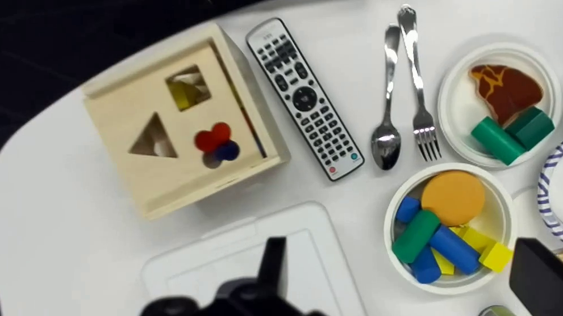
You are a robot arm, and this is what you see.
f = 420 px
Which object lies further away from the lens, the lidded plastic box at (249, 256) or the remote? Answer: That would be the remote.
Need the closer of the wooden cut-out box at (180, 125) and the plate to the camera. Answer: The wooden cut-out box is nearer the lens.
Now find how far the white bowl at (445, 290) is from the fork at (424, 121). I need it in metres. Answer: I get 0.21 m.
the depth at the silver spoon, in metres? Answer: Maybe 0.52 m.
